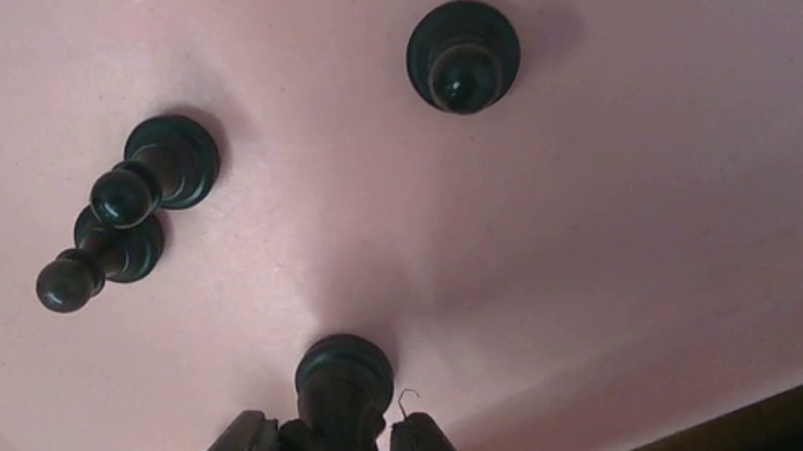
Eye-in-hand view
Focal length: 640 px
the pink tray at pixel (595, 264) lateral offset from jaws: right 1.6 inches
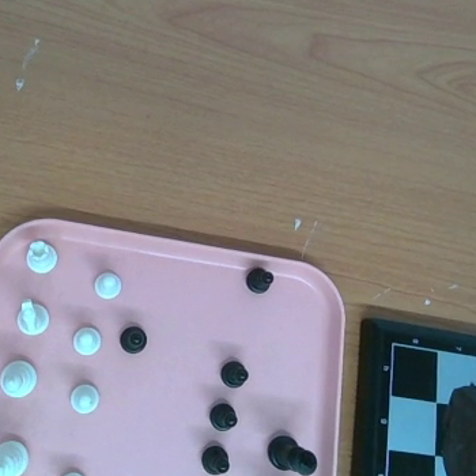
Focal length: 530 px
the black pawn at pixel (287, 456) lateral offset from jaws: right 2.0 inches
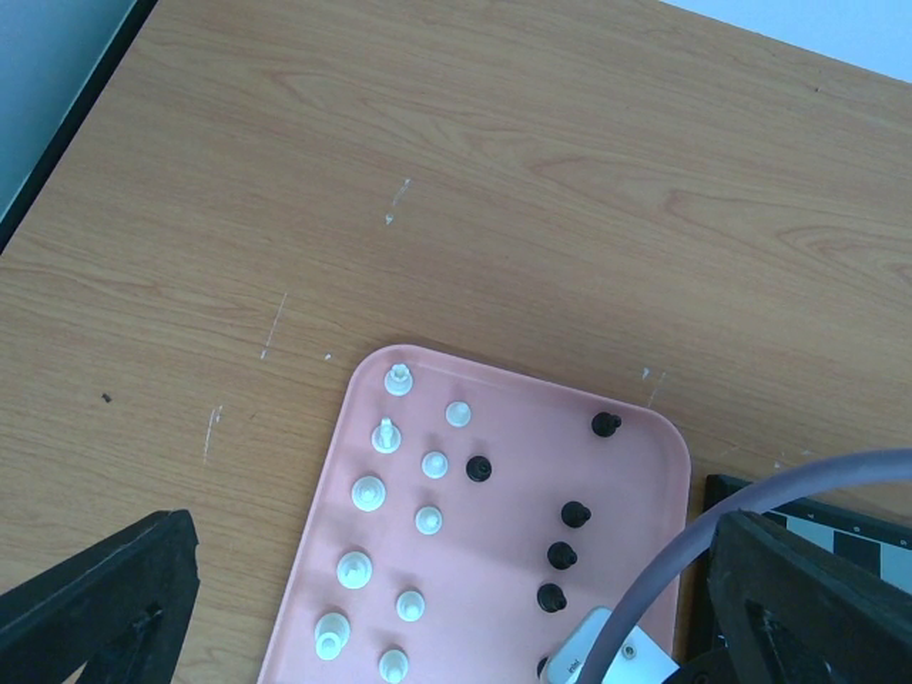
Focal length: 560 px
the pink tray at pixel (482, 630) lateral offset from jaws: right 0.6 inches
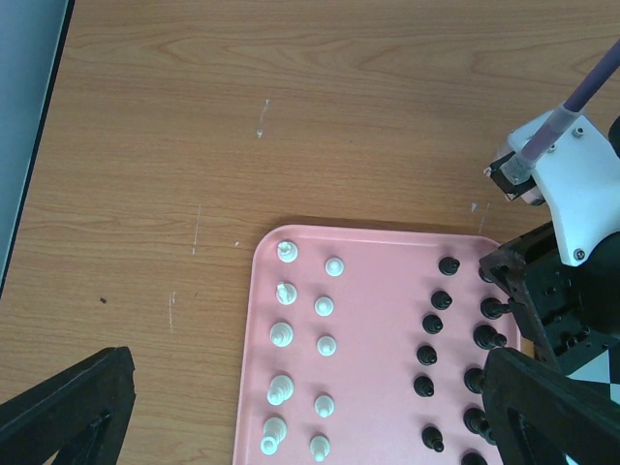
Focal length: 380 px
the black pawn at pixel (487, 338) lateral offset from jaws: right 5.6 inches
